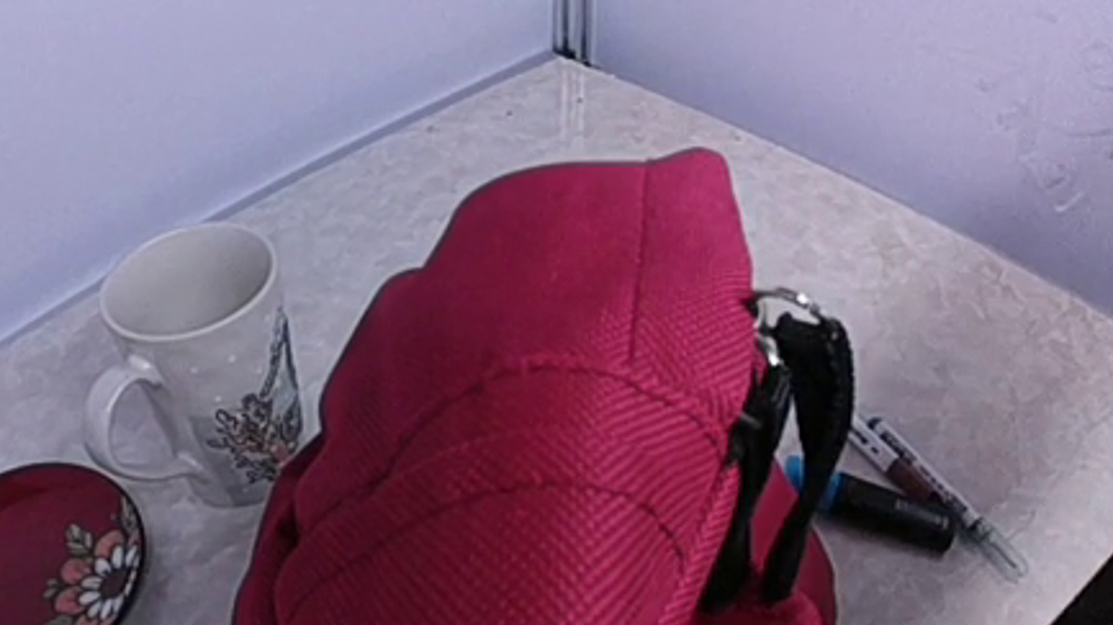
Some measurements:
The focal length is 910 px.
The red flowered saucer at (21, 579): which way does the white flowered mug have to move to get there, right or left?

Left

Which way in the image, up or down, should the robot move the red flowered saucer at (21, 579) to put it at the white flowered mug?

Up

